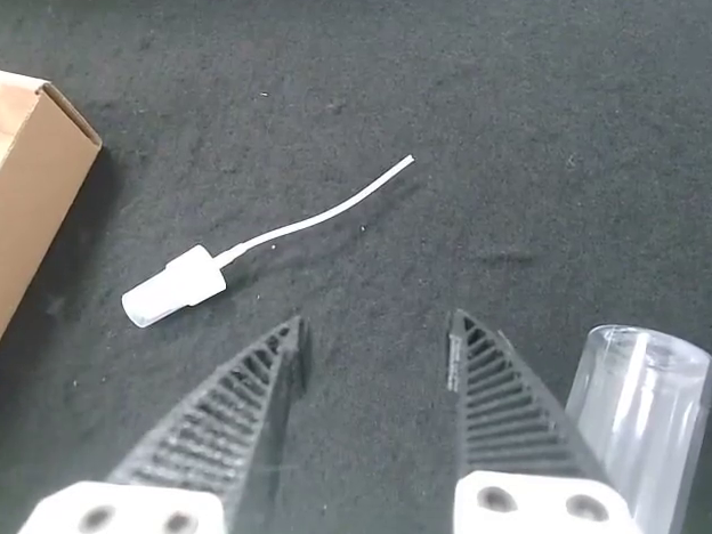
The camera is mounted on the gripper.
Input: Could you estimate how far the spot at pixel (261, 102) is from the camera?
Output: About 0.297 meters
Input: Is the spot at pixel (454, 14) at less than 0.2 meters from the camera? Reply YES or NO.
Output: NO
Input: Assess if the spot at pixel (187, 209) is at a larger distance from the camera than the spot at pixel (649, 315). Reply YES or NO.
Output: YES
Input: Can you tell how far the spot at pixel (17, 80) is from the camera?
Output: About 0.252 meters
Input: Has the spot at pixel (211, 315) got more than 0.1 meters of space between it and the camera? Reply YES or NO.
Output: YES
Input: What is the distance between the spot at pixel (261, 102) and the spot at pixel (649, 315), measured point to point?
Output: About 0.228 meters
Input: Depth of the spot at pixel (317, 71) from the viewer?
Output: About 0.301 meters
